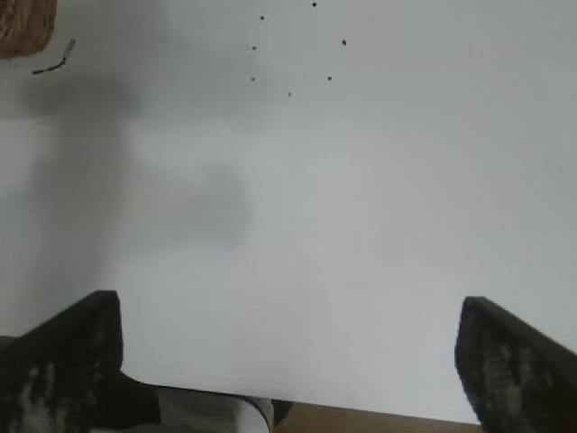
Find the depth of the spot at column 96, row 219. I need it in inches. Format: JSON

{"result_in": 14.9}

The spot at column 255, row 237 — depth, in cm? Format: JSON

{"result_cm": 37.4}

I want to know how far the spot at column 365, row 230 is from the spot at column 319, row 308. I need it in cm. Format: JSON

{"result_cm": 7.2}

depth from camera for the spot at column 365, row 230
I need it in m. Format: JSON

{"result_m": 0.372}

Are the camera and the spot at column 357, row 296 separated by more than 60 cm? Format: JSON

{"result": false}

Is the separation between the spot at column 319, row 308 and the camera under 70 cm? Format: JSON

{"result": true}

